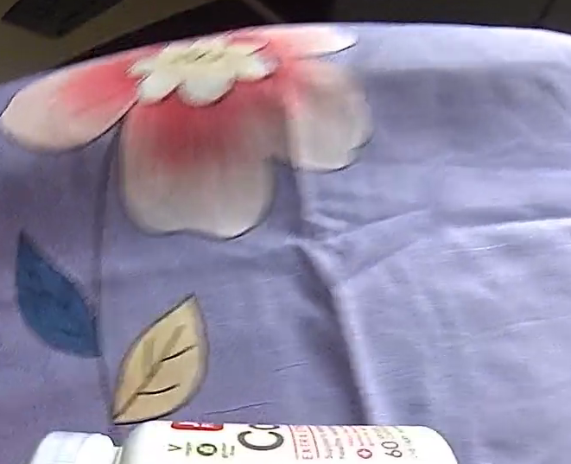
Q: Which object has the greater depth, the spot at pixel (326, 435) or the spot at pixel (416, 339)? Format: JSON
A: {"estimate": "spot at pixel (416, 339)"}
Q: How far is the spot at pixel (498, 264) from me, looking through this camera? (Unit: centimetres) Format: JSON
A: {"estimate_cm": 23.0}
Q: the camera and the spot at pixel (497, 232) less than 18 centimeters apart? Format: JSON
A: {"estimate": false}
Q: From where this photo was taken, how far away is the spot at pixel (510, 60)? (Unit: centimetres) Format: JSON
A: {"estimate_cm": 27.7}
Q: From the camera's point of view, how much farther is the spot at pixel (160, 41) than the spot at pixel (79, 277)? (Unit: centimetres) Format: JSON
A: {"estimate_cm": 107.0}
